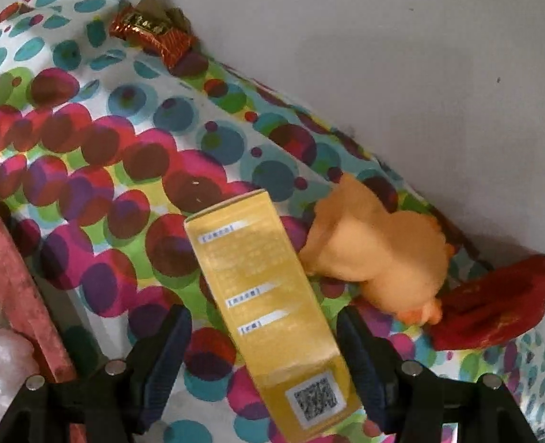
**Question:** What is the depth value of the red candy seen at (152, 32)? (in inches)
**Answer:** 5.8 inches.

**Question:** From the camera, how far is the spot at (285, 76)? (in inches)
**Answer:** 6.3 inches.

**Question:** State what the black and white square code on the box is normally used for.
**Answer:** It is normally scanned by a camera or reader to identify something or retrieve information.

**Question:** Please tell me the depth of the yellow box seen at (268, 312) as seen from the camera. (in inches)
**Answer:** 3.4 inches.

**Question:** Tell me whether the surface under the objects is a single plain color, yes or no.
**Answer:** No, it is covered in multicolored dots.

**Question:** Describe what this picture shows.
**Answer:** A gripper's two dark fingers are on either side of a yellow box on a colorful dotted surface, with an orange object, shiny red items and part of a red container nearby.

